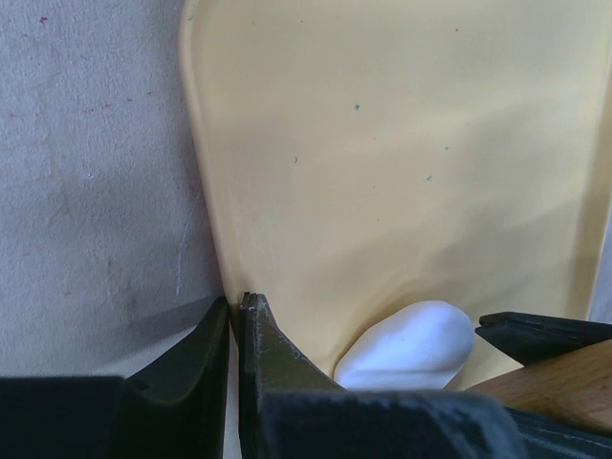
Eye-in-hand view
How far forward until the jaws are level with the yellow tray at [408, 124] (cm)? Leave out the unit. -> 5.8
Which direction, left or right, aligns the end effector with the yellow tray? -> right
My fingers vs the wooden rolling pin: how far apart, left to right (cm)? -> right 10.5
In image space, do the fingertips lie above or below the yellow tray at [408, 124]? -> below
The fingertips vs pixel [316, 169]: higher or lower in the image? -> lower
